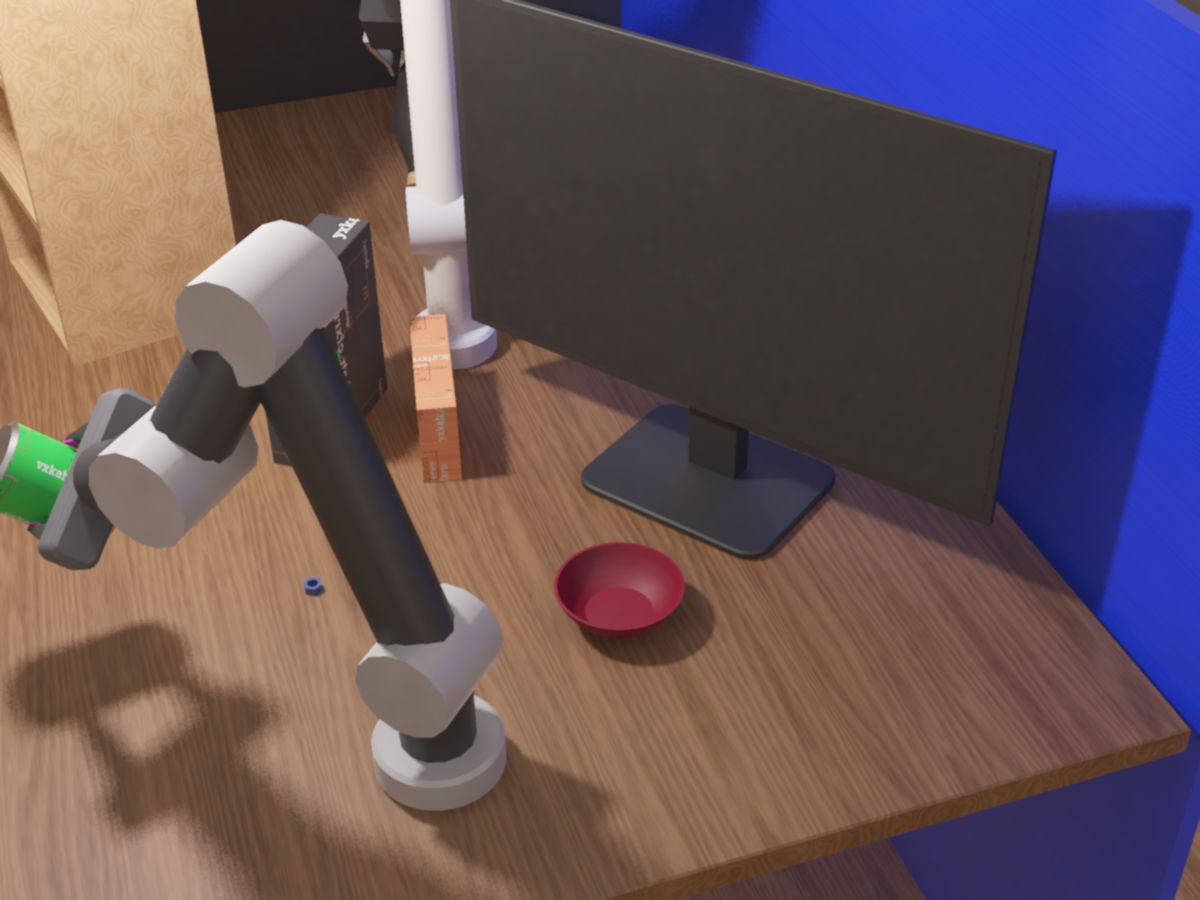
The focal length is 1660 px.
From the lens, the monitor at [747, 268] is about 4.9 feet away.
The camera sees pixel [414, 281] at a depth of 6.6 feet.
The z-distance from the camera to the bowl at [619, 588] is 5.1 feet.
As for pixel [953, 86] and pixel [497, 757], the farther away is pixel [953, 86].
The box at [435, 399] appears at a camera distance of 5.4 feet.
